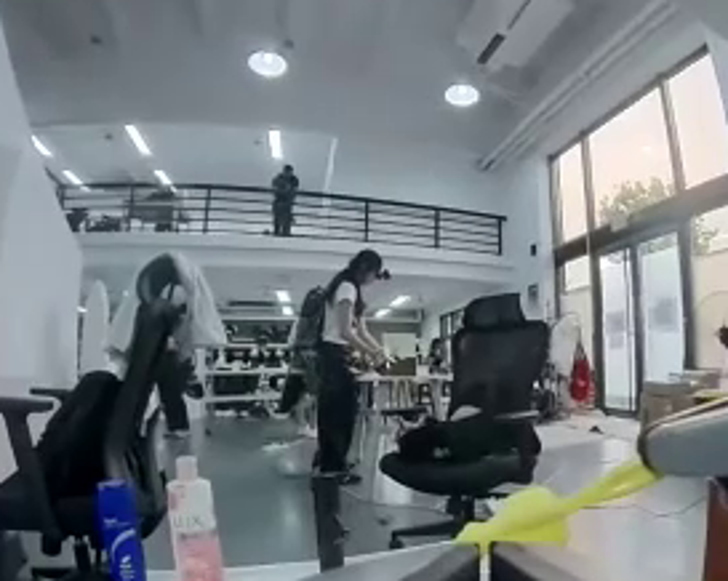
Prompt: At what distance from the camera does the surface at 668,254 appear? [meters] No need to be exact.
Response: 3.75 meters

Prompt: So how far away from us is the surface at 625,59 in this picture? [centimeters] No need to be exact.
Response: 396 centimeters

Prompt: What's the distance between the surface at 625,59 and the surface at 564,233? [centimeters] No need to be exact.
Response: 263 centimeters

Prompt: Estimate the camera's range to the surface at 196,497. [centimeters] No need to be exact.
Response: 54 centimeters

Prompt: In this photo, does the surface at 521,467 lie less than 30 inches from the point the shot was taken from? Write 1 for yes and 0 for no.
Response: 0

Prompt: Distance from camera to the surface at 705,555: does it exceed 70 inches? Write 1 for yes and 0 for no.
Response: 0

